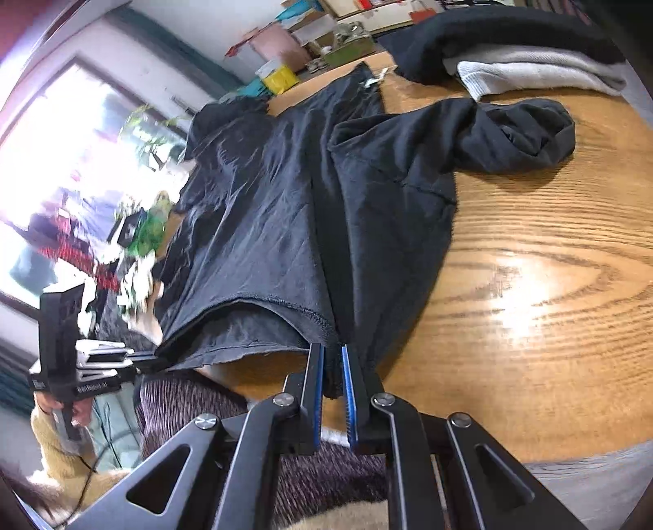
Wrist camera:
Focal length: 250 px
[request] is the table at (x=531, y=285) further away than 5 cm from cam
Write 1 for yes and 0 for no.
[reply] 1
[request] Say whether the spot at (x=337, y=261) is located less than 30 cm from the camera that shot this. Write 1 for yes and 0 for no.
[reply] 1
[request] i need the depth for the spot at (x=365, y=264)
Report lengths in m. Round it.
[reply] The depth is 0.16 m.
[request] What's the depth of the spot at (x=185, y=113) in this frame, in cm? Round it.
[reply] The spot at (x=185, y=113) sits about 195 cm away.
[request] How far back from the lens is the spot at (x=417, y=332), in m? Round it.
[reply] Roughly 0.15 m from the viewpoint.
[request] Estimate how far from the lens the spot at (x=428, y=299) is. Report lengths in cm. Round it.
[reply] 16 cm, roughly.
